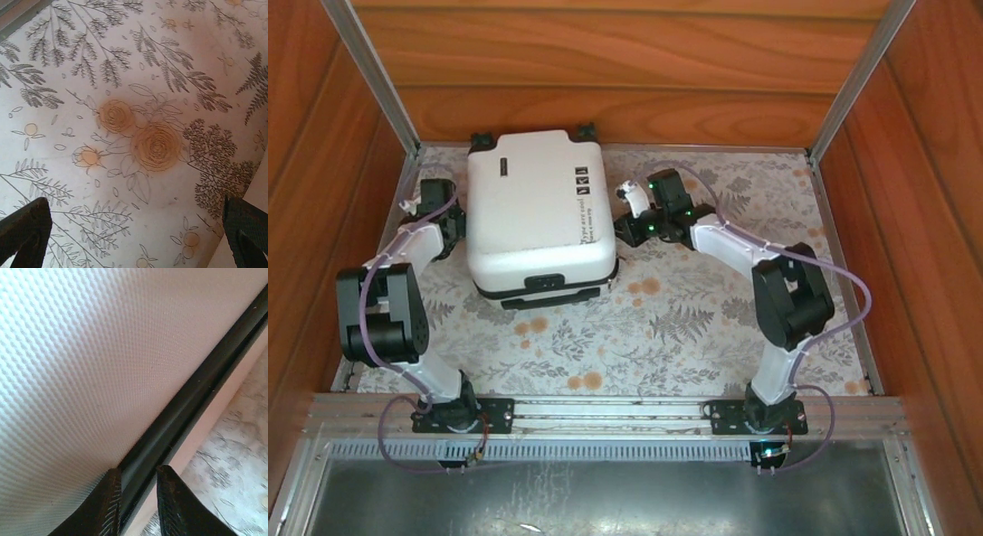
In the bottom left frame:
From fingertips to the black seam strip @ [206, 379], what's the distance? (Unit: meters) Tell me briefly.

Looks like 0.066 meters.

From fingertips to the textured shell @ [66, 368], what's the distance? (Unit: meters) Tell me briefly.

Looks like 0.060 meters.

